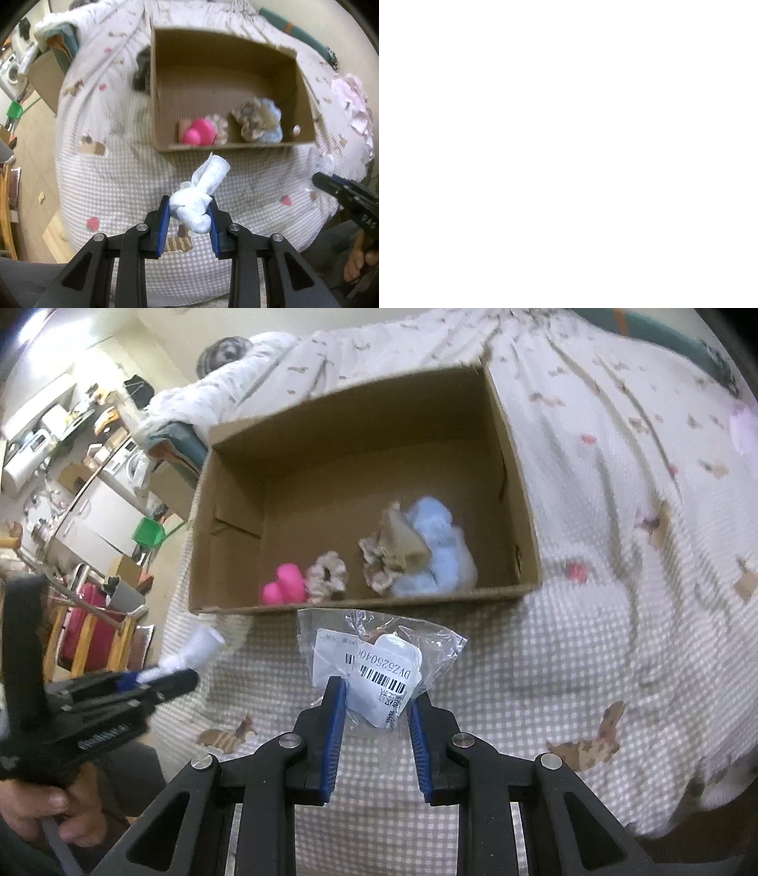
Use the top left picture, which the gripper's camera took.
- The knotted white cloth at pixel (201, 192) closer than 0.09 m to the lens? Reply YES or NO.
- NO
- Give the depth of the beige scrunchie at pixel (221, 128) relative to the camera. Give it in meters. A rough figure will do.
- The camera is 0.25 m from the beige scrunchie at pixel (221, 128).
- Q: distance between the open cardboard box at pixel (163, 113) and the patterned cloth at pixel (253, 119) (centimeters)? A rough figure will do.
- I get 17 cm.
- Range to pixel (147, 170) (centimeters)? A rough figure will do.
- I'd say 22 cm.
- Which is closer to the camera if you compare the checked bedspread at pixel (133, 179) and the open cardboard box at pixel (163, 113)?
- The checked bedspread.
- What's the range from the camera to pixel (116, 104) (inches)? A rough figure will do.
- That's 11 in.
